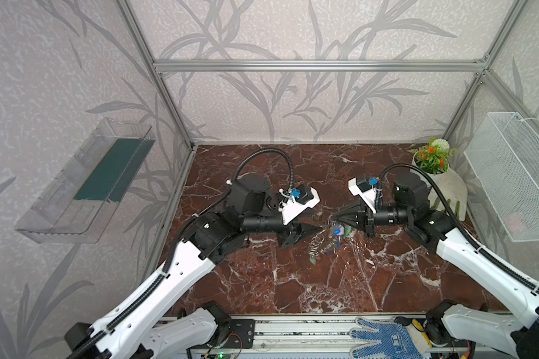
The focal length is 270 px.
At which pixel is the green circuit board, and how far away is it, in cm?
(222, 357), 71.7 cm
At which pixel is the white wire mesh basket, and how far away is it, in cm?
(536, 195), 63.8 cm
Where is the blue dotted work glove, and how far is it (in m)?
(407, 345), 0.718 m
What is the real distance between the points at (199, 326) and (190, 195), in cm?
57.3
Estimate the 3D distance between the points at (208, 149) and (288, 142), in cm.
36.7
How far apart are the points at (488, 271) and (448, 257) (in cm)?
7.6
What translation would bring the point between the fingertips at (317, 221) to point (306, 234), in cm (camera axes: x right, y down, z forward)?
-2.5, 2.5, -3.0
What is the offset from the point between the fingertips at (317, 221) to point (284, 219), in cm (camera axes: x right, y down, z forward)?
-7.3, -1.6, -6.9
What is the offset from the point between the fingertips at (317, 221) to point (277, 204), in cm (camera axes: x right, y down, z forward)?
-9.3, -4.2, -2.3
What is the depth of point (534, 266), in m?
0.797
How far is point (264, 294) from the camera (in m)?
0.822
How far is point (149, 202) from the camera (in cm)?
98.4
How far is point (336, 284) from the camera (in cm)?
84.3
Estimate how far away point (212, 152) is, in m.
1.213
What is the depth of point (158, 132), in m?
1.044
